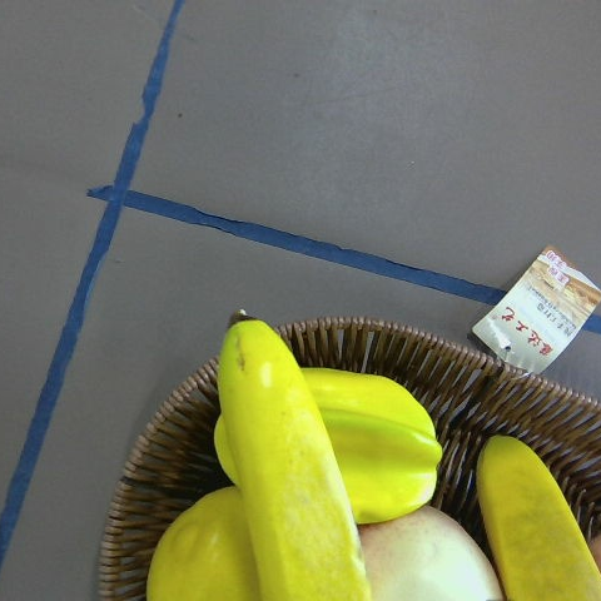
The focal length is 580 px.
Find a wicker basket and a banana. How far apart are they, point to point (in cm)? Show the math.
Wicker basket: pixel (477, 397), depth ≈ 29.5 cm
Banana: pixel (302, 529), depth ≈ 20.4 cm
Difference across the image ≈ 10.3 cm
Depth difference = 29.5 - 20.4 = 9.1 cm
Total distance = sqrt(difference across the image^2 + depth difference^2) = sqrt(10.3^2 + 9.1^2) = 13.7 cm
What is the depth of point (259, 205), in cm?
33.9
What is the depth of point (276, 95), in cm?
34.9
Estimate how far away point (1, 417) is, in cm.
31.9
